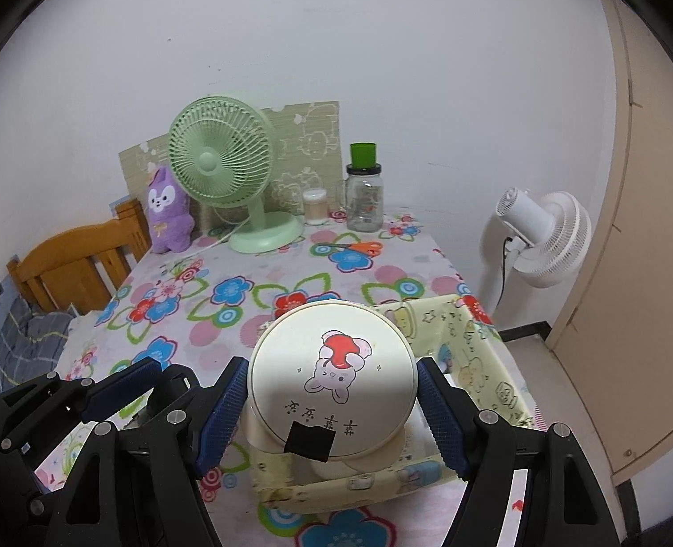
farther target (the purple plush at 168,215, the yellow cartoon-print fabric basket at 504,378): the purple plush
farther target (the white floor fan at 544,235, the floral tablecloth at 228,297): the white floor fan
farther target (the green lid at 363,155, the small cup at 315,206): the small cup
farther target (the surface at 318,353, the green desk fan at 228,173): the green desk fan at 228,173
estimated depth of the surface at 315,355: 11.3 cm
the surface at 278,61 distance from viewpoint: 47.0 cm
